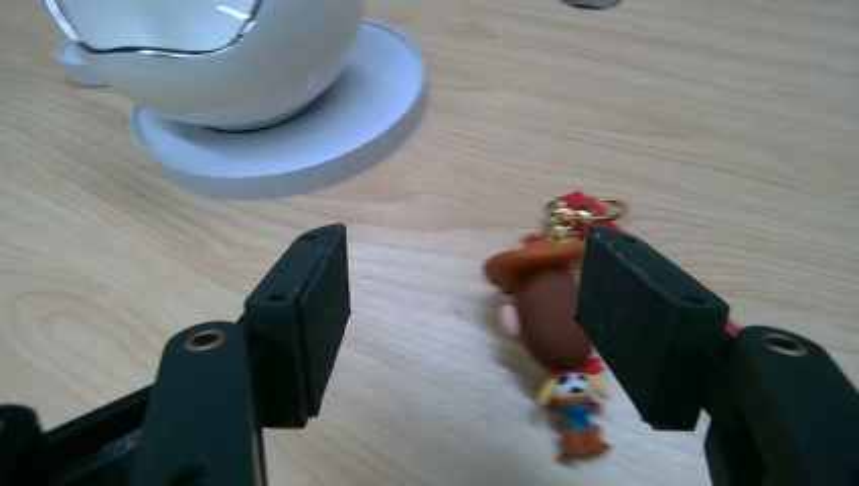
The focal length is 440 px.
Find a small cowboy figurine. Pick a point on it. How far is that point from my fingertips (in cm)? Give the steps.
Where the fingertips would meet: pixel (463, 268), depth ≈ 11.2 cm
Small cowboy figurine: pixel (568, 389), depth ≈ 13.9 cm
Ahead = object depth - fingertip depth = 13.9 - 11.2 = 2.7 cm
Right of the fingertips ≈ 3.5 cm
Down from the fingertips ≈ 4.0 cm
Total distance = √(ahead² + right² + down²) = √(2.7² + 3.5² + 4.0²) = 6.0 cm
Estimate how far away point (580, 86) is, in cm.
26.6
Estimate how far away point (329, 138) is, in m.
0.222
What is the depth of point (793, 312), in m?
0.168
